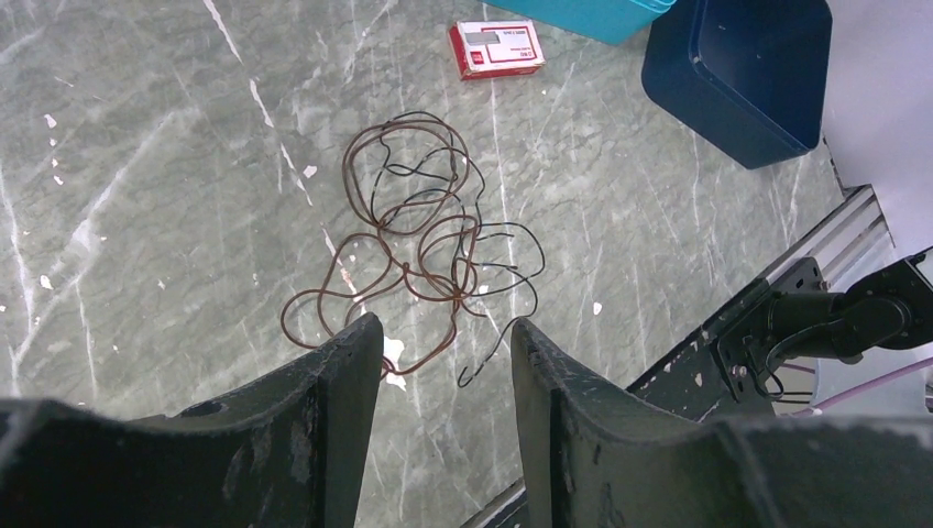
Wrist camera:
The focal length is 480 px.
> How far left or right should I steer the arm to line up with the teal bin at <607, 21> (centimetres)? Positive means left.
-12.2
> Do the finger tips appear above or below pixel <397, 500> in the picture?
above
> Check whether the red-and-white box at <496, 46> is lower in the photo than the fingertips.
no
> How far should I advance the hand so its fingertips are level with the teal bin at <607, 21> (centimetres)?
32.8
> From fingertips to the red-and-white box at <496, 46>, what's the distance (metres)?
0.272
